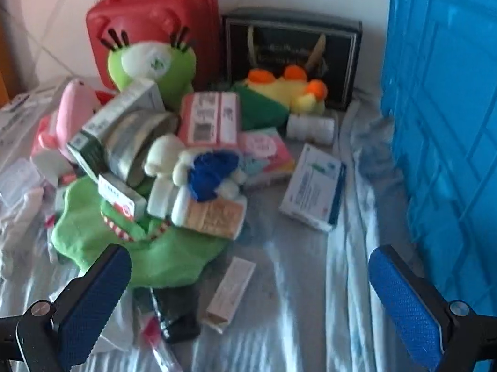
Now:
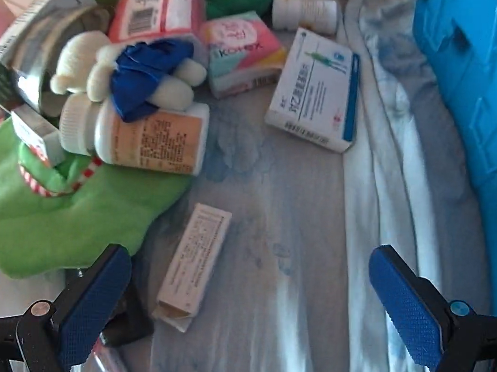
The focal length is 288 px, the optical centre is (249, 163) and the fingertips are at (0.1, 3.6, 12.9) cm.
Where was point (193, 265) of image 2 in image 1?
[230, 293]
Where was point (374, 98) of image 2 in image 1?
[352, 195]
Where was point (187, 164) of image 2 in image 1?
[231, 232]
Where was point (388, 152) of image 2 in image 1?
[357, 231]
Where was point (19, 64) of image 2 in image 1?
[113, 144]
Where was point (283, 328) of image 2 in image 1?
[284, 335]
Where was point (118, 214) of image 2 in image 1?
[183, 258]
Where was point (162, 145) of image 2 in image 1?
[218, 219]
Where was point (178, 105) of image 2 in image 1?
[230, 195]
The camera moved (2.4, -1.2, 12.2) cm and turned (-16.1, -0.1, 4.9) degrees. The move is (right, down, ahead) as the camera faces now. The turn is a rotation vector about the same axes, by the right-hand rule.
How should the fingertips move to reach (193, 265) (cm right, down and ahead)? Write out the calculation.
Match in image 1: (230, 293)
Lens distortion: too large to triangulate
Estimated depth ≈ 16.8 cm
Right of the camera ≈ -3.5 cm
Down from the camera ≈ 6.4 cm
Offset = (right, down, depth) - fingertips = (-3.5, 6.4, 16.8) - (0.1, 3.6, 12.9) = (-3.6, 2.8, 3.9) cm
Is that point where the fingertips would close? no
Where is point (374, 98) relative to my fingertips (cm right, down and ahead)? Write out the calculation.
Match in image 1: (352, 195)
Lens distortion: too large to triangulate
Estimated depth ≈ 22.7 cm
Right of the camera ≈ 10.7 cm
Down from the camera ≈ -5.6 cm
Offset = (right, down, depth) - fingertips = (10.7, -5.6, 22.7) - (0.1, 3.6, 12.9) = (10.6, -9.2, 9.8) cm
Is that point where the fingertips would close? no
